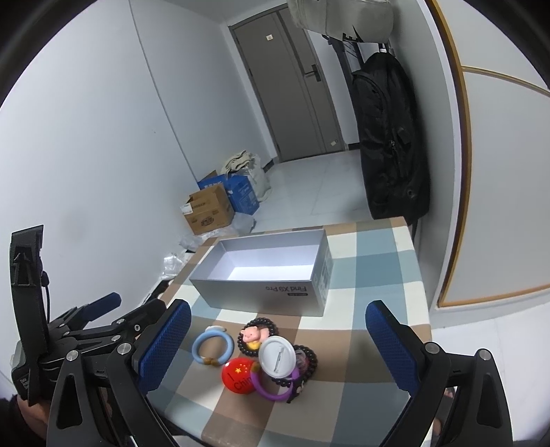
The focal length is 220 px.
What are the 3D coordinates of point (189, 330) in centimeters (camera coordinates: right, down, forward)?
(-12.8, 15.7, 27.5)

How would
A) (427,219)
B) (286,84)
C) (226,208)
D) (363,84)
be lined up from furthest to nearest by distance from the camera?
(286,84) → (226,208) → (427,219) → (363,84)

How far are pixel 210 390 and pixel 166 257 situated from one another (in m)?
1.107

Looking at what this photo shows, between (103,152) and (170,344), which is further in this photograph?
(103,152)

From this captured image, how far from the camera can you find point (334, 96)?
2.032 metres

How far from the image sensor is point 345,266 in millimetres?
292

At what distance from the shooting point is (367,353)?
17.1cm

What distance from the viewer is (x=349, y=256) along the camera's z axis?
307 mm

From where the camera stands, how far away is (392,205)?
1.525 ft

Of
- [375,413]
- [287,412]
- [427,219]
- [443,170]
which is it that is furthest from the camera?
[427,219]

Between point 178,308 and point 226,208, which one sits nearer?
point 178,308

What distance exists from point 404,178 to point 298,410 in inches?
18.64

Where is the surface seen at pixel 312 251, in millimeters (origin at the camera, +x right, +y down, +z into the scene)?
(54, 40, 305)

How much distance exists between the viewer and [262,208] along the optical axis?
5.401 ft

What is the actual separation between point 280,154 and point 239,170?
1.225 m

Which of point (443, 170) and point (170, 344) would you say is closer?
point (170, 344)

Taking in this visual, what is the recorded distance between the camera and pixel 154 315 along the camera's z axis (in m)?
0.140

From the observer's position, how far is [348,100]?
2.005 meters

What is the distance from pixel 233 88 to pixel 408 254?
7.889ft

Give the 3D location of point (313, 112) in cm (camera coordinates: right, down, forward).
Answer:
(42.6, -128.0, 221.9)

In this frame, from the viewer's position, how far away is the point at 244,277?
1.143ft

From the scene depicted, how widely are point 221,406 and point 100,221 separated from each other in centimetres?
104.6

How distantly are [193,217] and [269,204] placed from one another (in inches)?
24.73
